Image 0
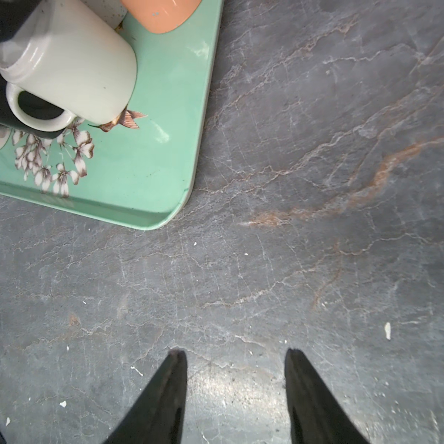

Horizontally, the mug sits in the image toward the left.
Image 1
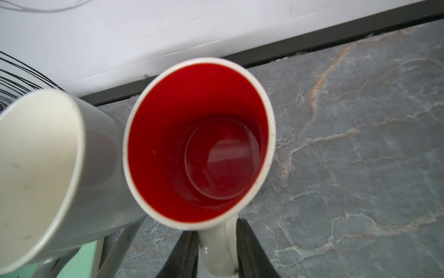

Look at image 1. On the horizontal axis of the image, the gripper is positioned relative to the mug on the right.
